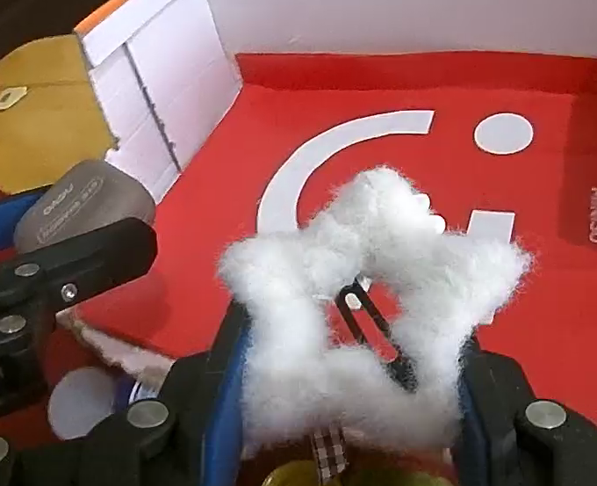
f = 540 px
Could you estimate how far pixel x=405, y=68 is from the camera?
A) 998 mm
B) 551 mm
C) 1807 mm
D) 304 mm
D)
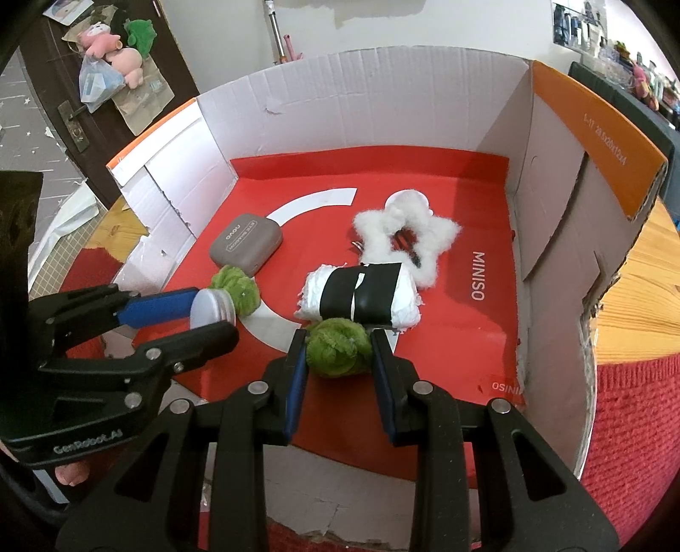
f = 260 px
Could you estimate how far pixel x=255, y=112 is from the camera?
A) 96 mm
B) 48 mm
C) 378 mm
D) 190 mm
D)
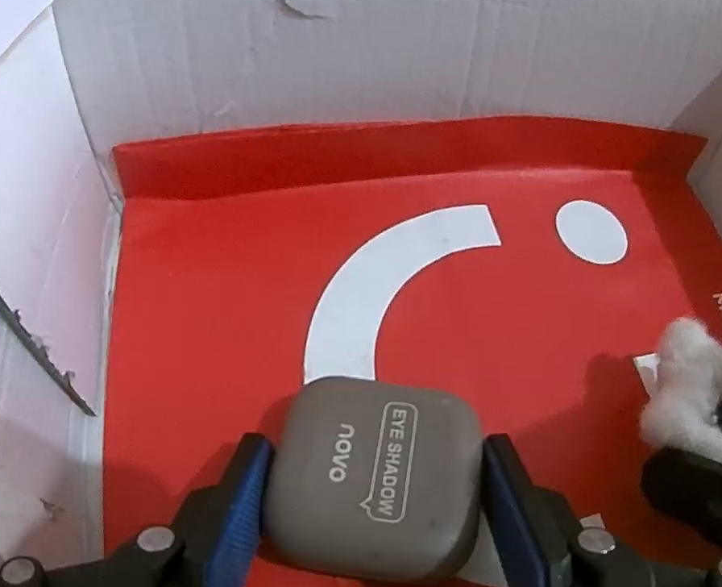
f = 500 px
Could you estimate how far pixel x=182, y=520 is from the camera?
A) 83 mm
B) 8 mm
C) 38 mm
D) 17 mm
A)
